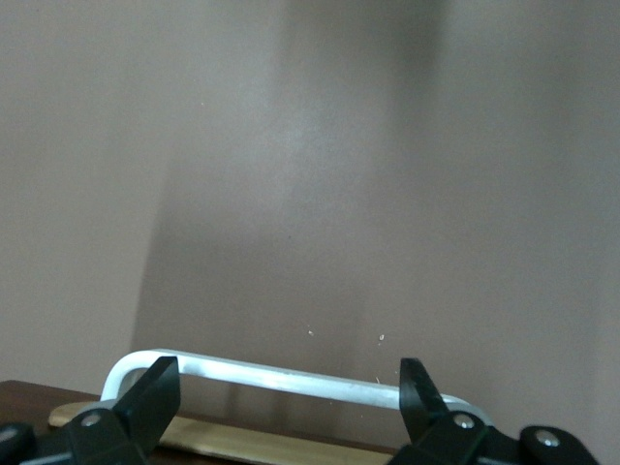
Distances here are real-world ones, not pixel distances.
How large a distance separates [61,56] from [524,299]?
0.44 m

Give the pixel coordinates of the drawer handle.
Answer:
(291, 380)

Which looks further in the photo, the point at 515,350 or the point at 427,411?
the point at 515,350

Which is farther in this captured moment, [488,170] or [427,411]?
[488,170]

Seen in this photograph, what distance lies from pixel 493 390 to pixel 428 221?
135mm

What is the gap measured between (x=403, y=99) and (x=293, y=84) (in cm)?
9.2

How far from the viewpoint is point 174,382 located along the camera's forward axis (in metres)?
0.15

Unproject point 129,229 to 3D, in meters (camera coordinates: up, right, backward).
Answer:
(0.006, -0.154, -0.313)

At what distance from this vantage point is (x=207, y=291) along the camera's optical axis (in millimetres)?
303

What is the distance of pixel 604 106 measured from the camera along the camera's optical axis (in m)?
0.29

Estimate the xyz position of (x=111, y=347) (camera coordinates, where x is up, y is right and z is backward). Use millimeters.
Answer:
(-90, -165, -305)

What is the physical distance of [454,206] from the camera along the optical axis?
0.960 ft

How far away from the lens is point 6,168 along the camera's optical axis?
0.33 metres

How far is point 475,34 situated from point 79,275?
1.256 feet

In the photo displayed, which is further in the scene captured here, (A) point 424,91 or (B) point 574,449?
(A) point 424,91

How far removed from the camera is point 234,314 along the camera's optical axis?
0.30 m

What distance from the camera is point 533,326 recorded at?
0.28m

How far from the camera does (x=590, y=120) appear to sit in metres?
0.29
